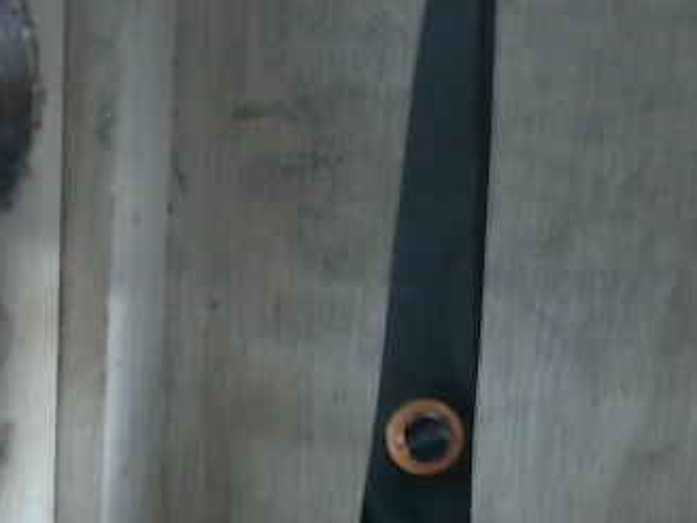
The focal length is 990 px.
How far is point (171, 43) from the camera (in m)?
0.208
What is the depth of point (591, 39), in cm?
20.2
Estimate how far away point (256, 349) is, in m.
0.220
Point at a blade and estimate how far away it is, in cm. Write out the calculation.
Position in the image: (413, 519)
Endpoints: (398, 211), (485, 216)
Size in pixels = sqrt((485 - 398)^2 + (216 - 211)^2) = 87 px
Physical size: about 1.2 cm
Distance = focal length * physical size / size in pixels = 990 * 1.2 / 87 = 13.7 cm
